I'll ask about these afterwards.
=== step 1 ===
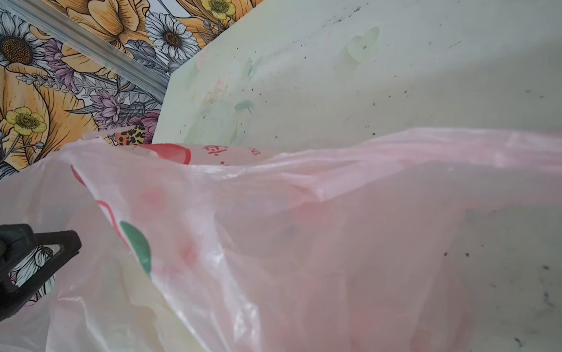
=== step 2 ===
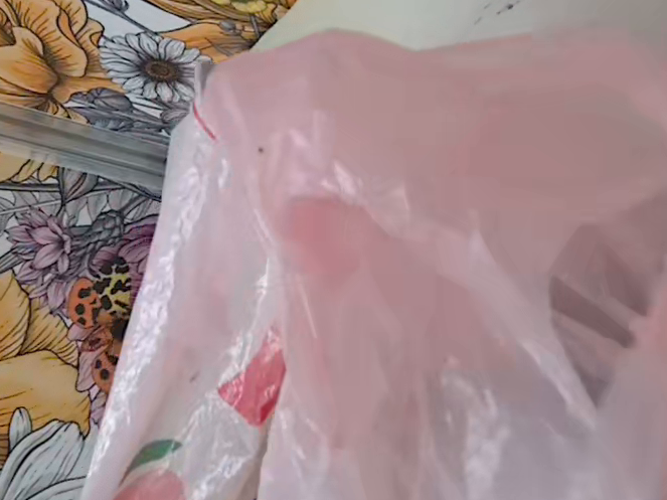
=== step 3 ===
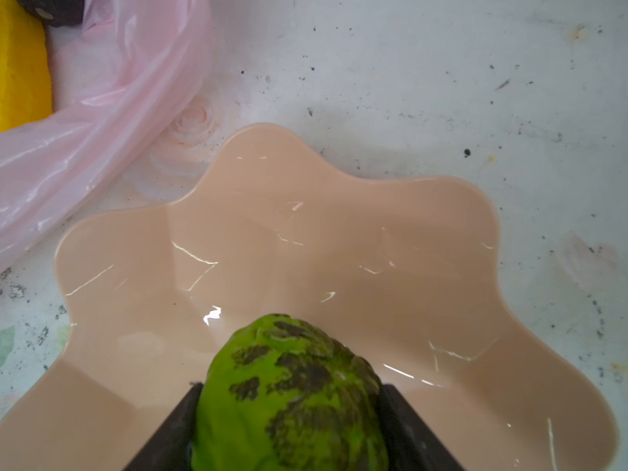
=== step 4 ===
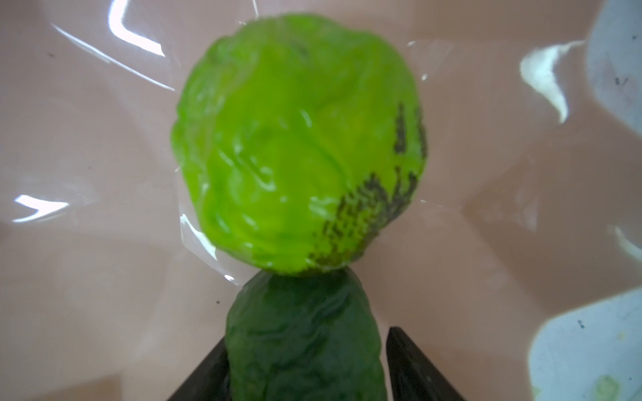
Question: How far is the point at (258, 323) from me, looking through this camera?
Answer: I'd estimate 0.068m.

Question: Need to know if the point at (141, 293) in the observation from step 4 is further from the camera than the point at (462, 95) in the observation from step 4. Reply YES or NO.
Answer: YES

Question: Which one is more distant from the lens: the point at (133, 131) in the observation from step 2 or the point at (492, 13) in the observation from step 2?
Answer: The point at (133, 131) in the observation from step 2.

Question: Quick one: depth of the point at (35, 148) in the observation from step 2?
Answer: Somewhere near 0.789m.

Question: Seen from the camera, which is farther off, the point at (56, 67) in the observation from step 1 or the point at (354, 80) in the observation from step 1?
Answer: The point at (56, 67) in the observation from step 1 is deeper.

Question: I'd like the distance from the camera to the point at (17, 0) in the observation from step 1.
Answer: I'd say 0.529m.

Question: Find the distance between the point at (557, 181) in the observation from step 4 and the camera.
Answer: Depth: 0.088m.

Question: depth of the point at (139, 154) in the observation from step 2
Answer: Depth: 0.838m.

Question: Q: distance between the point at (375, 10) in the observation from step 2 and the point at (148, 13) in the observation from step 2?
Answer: Roughly 0.249m.

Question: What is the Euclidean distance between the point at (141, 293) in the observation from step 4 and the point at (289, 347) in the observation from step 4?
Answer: I'd say 0.083m.

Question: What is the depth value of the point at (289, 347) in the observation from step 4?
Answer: About 0.064m.

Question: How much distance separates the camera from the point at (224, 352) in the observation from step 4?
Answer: The camera is 0.078m from the point at (224, 352) in the observation from step 4.

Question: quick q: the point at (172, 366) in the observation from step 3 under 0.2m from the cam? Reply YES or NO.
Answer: YES

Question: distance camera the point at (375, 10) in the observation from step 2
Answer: 0.429m, roughly.

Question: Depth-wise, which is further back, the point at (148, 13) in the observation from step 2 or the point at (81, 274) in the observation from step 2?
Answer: The point at (81, 274) in the observation from step 2 is further away.

